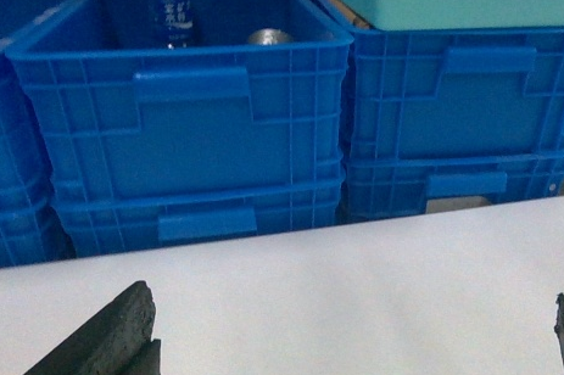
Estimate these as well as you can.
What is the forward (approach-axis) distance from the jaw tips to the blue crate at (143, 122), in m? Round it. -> 0.36 m
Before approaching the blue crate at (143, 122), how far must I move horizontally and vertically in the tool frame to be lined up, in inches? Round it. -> left 7 in; down 5 in
